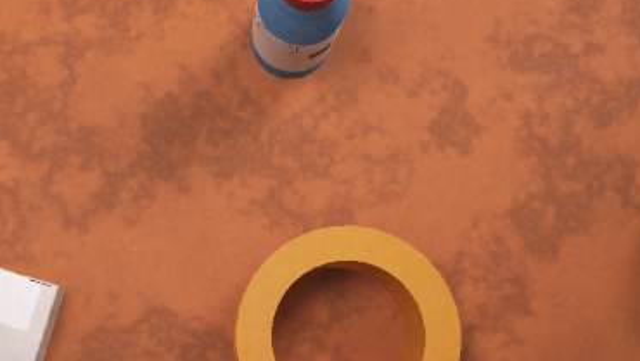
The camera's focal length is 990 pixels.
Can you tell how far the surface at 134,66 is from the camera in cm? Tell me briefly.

It's 54.9 cm away.

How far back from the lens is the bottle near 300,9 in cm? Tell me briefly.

It's roughly 46.8 cm from the lens.

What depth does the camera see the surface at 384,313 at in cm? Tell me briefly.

It's 54.3 cm away.

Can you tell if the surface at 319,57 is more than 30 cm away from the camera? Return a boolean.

True

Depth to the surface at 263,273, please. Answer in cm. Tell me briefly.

Approximately 49.1 cm.

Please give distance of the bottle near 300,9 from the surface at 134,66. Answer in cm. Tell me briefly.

Straight line: 12.5 cm.

